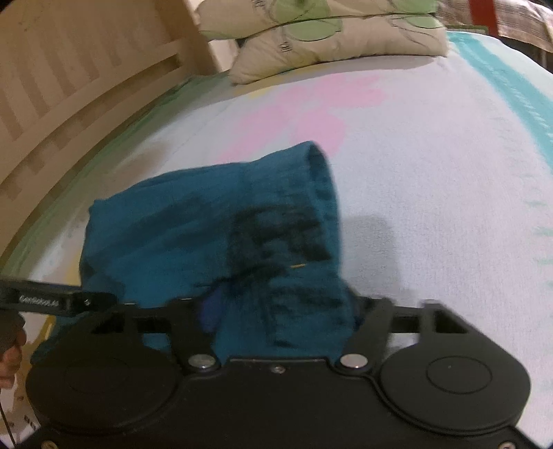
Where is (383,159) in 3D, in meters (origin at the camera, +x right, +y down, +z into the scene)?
(0.095, -0.068, 0.221)

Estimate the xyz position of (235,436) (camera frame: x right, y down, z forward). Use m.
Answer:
(-0.009, 0.038, 0.036)

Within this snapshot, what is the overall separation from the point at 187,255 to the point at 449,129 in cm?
28.3

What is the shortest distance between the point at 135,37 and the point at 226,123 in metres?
0.789

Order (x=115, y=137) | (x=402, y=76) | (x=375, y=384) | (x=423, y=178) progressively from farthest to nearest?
(x=115, y=137), (x=402, y=76), (x=423, y=178), (x=375, y=384)

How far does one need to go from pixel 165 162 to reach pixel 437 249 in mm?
430

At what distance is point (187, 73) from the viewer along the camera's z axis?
92.7cm

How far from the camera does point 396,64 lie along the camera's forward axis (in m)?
0.396

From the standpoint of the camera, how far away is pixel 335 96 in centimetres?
35.9

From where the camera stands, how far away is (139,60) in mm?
713

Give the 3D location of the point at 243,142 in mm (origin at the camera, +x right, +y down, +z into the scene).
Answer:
(-53, -127, 345)

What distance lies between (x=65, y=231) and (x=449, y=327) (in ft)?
2.066

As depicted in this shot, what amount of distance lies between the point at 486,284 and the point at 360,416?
132 millimetres

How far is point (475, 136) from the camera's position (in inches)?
7.88

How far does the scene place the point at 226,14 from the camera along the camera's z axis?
1.482 ft

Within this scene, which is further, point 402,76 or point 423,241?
point 402,76

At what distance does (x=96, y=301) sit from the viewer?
0.151m

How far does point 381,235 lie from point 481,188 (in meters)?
0.100

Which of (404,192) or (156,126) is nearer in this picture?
(404,192)

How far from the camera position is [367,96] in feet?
1.079

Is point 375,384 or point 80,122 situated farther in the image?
point 80,122

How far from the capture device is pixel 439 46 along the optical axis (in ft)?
1.165

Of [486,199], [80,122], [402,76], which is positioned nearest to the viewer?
[486,199]
